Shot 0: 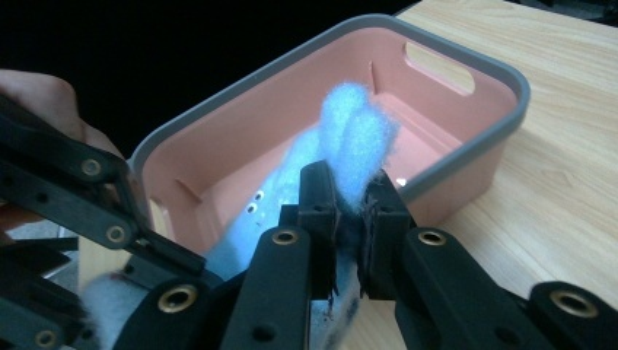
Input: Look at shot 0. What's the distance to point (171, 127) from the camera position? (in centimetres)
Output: 28.8
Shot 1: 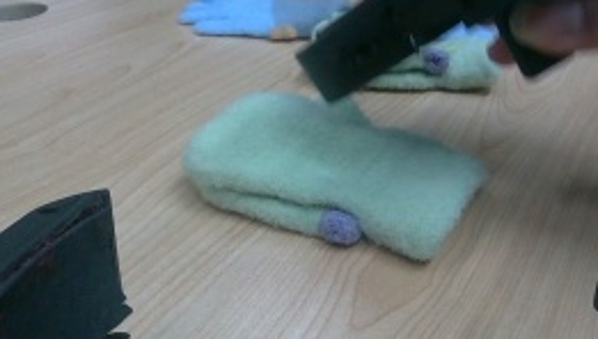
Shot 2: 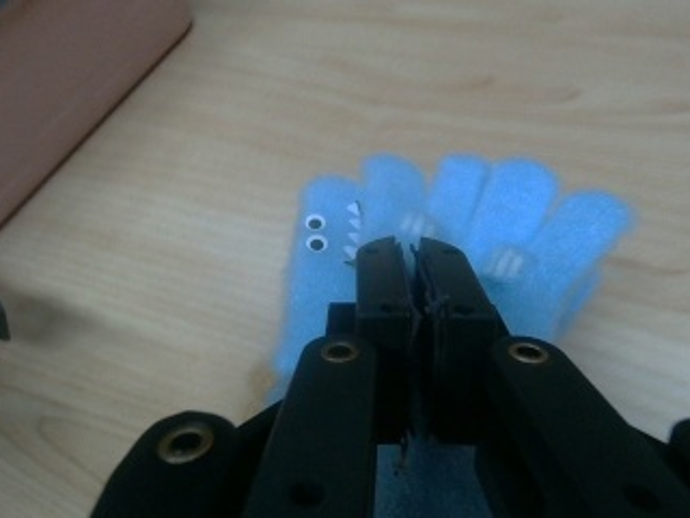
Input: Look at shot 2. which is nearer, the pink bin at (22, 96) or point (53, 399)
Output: point (53, 399)
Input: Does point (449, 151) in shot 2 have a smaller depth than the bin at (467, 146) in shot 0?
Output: No
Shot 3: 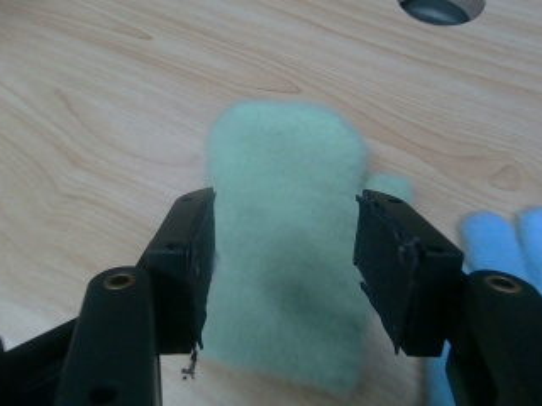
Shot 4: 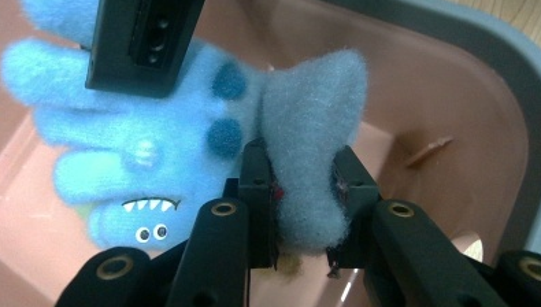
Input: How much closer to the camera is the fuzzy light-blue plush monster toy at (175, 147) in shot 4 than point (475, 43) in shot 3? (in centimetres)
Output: 11.8
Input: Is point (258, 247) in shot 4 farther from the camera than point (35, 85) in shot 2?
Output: No
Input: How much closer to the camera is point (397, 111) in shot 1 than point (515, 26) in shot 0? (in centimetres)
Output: 8.6
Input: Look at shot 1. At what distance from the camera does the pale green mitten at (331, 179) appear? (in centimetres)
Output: 18.6
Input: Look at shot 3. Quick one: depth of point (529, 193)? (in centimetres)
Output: 16.5
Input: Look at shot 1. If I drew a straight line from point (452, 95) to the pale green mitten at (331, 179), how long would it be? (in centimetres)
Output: 14.1
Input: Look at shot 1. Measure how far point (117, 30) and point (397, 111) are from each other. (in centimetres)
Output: 22.7
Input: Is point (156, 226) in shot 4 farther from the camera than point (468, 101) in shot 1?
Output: No
